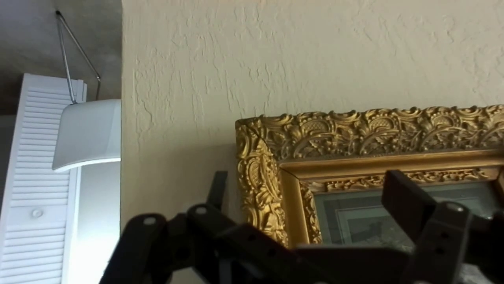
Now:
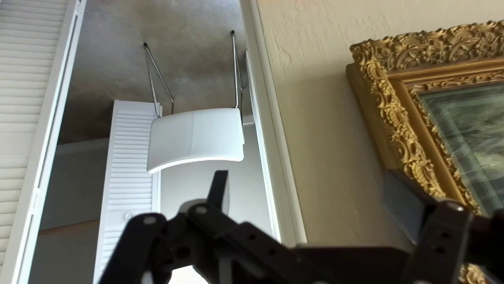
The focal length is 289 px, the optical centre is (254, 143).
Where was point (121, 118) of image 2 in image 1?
[32, 97]
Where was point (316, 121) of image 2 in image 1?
hidden
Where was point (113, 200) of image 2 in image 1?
[18, 194]
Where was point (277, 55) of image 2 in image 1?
[133, 114]
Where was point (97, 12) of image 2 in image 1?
out of view
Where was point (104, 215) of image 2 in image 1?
[5, 212]
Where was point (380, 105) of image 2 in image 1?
hidden
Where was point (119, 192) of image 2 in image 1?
[26, 186]
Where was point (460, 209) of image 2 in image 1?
on the gripper
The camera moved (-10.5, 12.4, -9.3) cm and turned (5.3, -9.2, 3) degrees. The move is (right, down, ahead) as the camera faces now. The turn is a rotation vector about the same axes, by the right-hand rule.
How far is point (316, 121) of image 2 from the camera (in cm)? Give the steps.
In image 1: hidden, so can't triangulate
Estimated depth ≈ 34.5 cm
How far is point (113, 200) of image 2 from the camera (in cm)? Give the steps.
In image 1: (18, 194)
Lens distortion: small
Corrected for the turn = (18, 194) rotated by (-5.3, 9.2, -3) degrees = (86, 225)
Shift in x = 86 − 113 = -27 px
Pixels from centre = 86 − 254 = -168 px
Depth = (focal length × move right − pixels from centre × move ahead) / shift = (289 × (-10.5) − (-168) × (-9.3)) / (-27) = (-3034.5 − 1562.4) / (-27) = -4596.9 / (-27) = 170.3 cm
